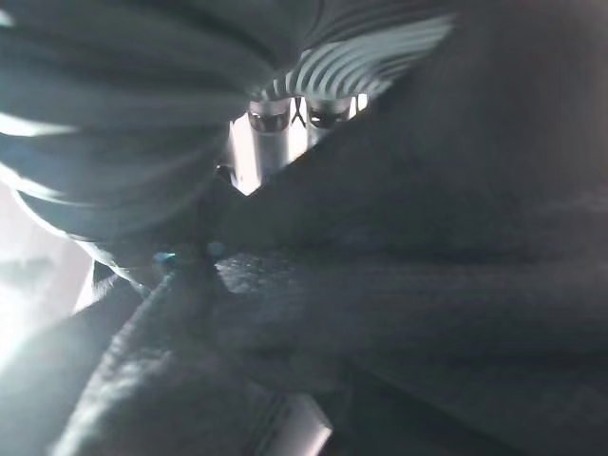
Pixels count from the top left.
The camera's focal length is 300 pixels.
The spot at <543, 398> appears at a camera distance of six centimetres.
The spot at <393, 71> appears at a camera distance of nine centimetres.
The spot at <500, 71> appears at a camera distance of five centimetres.
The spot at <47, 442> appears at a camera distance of eight centimetres.
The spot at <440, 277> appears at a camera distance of five centimetres.
